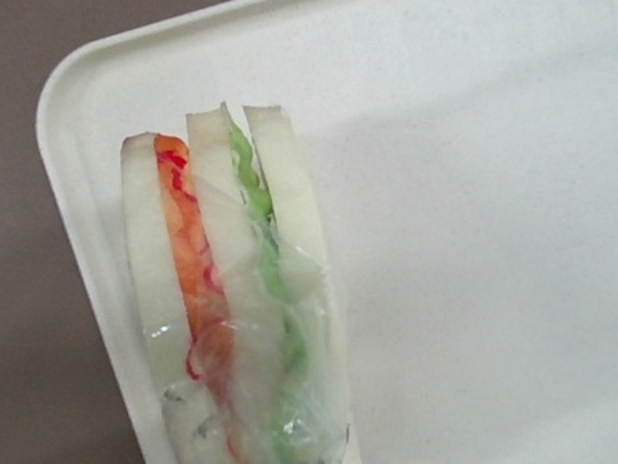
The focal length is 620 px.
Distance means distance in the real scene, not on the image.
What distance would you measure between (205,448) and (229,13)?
17.6cm

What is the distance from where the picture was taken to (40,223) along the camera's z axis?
0.257 metres

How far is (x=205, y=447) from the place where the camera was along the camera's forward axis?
0.413ft

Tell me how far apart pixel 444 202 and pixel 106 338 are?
5.87 inches

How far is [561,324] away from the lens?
25.6 cm

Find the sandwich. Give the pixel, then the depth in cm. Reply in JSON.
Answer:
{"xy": [231, 340], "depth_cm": 13.8}

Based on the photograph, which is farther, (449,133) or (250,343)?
(449,133)

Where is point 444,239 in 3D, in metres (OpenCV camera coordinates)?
(0.055, 0.003, 0.253)

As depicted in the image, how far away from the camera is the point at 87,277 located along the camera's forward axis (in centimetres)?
25.1

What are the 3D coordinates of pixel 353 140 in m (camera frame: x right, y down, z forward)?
(0.018, -0.036, 0.249)

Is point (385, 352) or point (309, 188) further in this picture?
point (385, 352)

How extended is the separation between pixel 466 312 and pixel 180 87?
14.7 cm

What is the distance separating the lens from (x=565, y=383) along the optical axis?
0.847ft

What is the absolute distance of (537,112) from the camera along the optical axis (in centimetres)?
24.7

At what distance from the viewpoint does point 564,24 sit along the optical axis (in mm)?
244

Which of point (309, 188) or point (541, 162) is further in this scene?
point (541, 162)

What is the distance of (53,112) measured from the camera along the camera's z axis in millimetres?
246

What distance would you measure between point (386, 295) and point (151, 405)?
4.32 inches
